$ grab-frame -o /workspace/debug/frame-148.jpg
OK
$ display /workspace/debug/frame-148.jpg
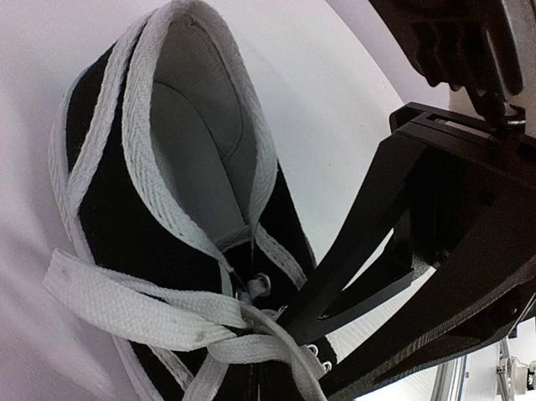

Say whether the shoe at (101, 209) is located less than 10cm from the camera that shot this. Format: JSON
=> {"estimate": true}
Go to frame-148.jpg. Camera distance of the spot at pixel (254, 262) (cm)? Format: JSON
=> {"estimate_cm": 9.4}
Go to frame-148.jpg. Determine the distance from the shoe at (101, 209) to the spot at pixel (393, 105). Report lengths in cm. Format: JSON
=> {"estimate_cm": 49.1}
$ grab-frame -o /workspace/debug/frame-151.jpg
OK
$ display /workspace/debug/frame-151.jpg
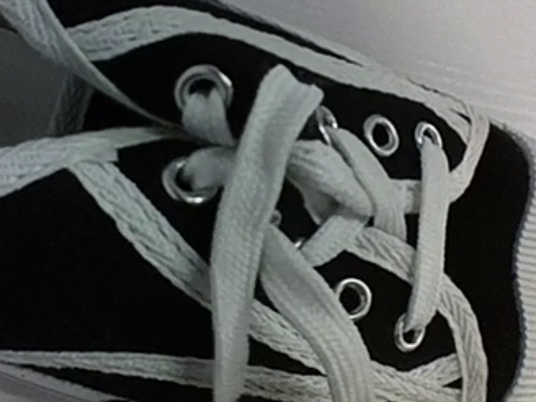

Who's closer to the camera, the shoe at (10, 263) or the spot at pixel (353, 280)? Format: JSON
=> {"estimate": "shoe at (10, 263)"}
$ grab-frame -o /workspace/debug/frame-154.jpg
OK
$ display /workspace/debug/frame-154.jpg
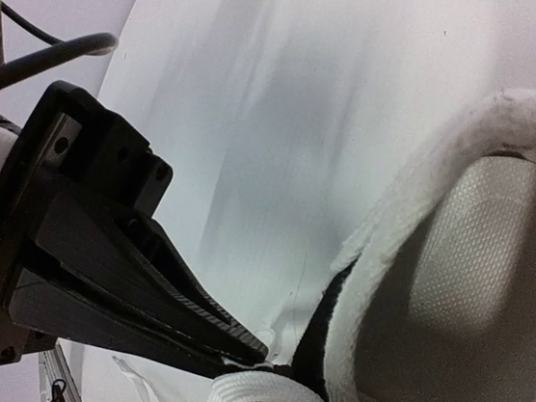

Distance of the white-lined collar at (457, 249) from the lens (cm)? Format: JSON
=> {"estimate_cm": 10.5}
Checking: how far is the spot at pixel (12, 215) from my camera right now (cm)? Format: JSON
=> {"estimate_cm": 8.1}
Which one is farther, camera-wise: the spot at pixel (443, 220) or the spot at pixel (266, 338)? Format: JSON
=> {"estimate": "spot at pixel (266, 338)"}
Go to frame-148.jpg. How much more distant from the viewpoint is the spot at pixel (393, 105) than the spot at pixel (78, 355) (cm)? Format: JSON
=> {"estimate_cm": 35.2}
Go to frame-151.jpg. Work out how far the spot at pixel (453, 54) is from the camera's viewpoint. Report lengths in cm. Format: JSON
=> {"estimate_cm": 19.6}
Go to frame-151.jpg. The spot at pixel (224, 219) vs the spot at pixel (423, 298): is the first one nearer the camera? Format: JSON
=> {"estimate": true}
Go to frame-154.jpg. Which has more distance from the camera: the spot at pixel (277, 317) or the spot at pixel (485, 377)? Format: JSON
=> {"estimate": "spot at pixel (277, 317)"}
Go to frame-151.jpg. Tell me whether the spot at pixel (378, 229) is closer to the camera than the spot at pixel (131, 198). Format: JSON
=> {"estimate": false}
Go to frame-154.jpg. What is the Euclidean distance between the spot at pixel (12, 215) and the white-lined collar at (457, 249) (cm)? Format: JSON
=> {"estimate_cm": 14.9}
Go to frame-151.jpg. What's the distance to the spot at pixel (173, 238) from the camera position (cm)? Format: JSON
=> {"estimate_cm": 7.9}
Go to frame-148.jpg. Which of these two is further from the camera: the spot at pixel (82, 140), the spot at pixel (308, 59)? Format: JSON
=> {"estimate": "spot at pixel (308, 59)"}
